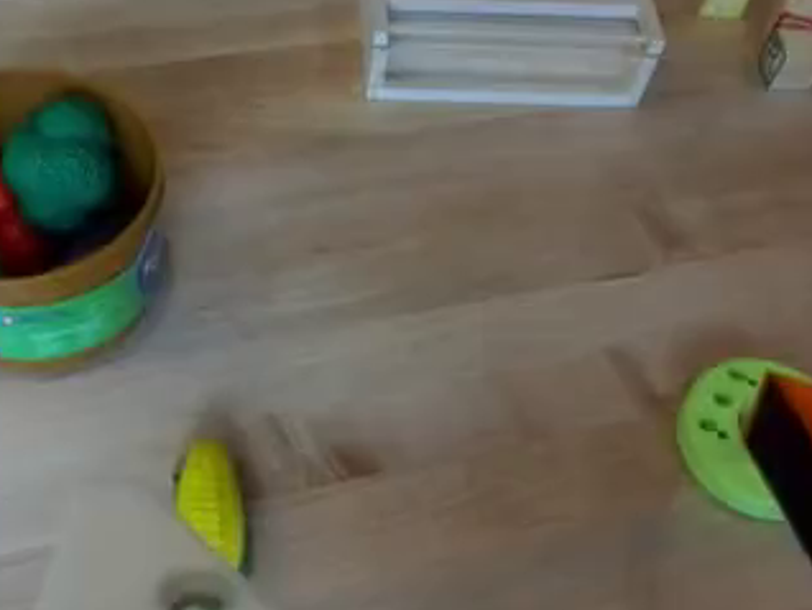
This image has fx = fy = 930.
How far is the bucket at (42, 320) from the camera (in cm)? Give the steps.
True size ~ 15.0 cm
Edges: (11, 72), (11, 366)
Size in pixels = 366 - 72 = 294 px
Depth = focal length * true size / size in pixels = 930 * 15.0 / 294 = 47.4 cm
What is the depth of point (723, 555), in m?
0.463
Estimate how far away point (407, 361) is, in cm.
51.0
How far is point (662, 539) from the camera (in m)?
0.466
